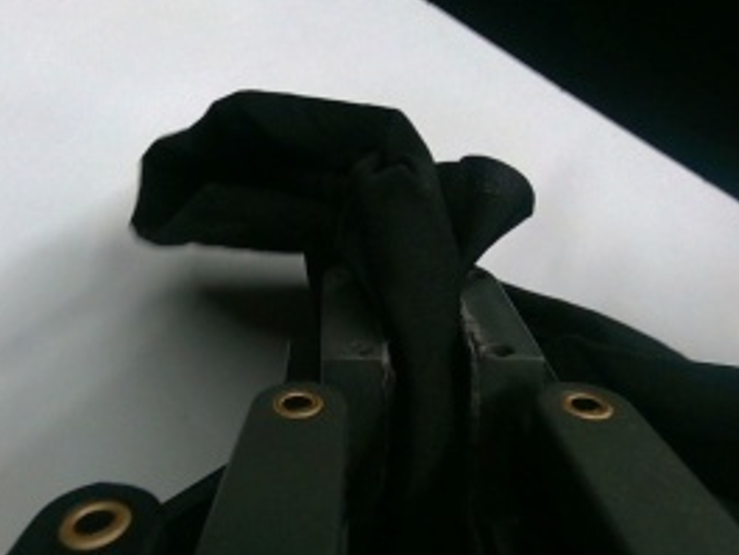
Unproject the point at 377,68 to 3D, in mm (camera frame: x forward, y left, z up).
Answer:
(375, -5, 130)

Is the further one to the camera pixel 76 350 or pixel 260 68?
pixel 260 68

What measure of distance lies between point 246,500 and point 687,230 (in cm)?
39.9

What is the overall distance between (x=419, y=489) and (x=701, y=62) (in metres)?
0.740

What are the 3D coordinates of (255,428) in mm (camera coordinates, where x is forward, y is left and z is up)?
(67, 13, -17)

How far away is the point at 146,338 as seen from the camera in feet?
0.648

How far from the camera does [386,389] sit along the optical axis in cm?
8.1

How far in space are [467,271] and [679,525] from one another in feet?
0.170

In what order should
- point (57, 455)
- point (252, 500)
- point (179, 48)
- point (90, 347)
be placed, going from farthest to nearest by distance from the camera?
point (179, 48) > point (90, 347) > point (57, 455) > point (252, 500)

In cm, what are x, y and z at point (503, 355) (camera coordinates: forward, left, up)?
(8.1, -1.8, -1.0)

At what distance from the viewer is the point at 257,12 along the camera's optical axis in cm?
36.4

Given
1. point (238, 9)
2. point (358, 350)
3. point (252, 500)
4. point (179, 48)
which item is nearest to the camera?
point (252, 500)

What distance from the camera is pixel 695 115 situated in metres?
0.695

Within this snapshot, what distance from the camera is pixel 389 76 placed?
1.224 feet

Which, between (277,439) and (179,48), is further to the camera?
(179,48)

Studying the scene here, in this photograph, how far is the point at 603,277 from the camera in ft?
1.051

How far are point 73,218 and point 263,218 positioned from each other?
0.111 m

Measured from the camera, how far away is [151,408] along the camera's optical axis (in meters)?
0.183

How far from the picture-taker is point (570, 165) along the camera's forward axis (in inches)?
15.24

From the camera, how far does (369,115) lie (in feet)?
0.371

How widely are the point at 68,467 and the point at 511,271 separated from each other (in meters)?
0.207

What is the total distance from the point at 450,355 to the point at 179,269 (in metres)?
0.158

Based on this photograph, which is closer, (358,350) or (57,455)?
(358,350)
